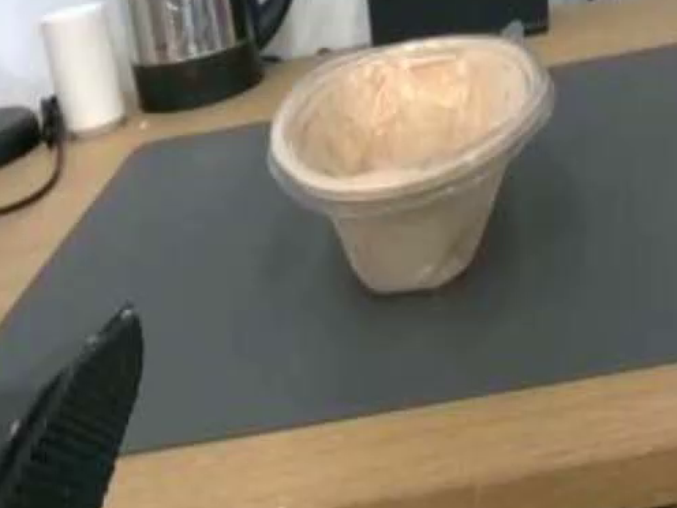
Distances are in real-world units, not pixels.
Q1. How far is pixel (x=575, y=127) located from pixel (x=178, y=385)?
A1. 34.1 cm

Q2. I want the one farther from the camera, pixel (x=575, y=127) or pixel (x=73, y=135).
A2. pixel (x=73, y=135)

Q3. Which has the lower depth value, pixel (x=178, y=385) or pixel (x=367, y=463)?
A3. pixel (x=367, y=463)

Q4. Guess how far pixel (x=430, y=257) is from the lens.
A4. 32.8 cm

